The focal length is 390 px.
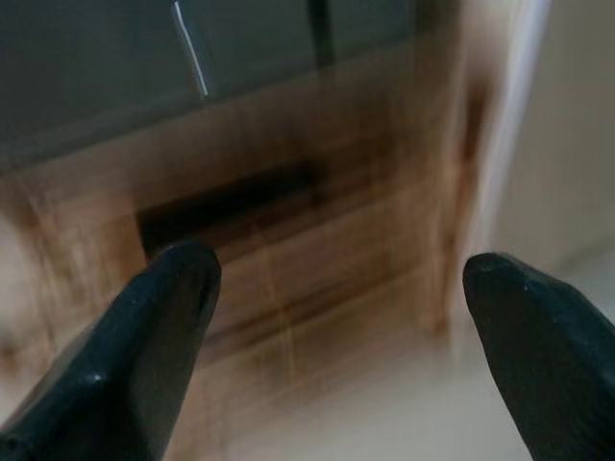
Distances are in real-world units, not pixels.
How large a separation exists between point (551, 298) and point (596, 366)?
1.3 cm

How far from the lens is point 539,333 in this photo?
7.1cm

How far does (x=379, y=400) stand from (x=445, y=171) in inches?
20.25

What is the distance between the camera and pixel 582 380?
0.199 ft

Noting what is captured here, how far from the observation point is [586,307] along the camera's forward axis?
0.067 m

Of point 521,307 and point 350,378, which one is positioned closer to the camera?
point 521,307

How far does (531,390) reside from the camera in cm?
7.4

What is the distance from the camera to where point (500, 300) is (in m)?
0.084

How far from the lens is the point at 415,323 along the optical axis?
82.2 centimetres

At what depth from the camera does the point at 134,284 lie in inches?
2.84

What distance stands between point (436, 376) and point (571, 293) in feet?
2.712

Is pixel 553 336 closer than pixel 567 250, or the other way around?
pixel 553 336

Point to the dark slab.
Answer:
[226, 206]

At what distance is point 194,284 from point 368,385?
81.7 centimetres

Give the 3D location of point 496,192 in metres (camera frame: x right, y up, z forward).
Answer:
(0.265, 0.053, 0.557)

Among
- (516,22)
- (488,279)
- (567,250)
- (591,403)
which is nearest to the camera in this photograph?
(591,403)

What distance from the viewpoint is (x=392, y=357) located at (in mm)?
835

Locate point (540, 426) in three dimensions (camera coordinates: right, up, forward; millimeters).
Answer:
(43, -37, 72)
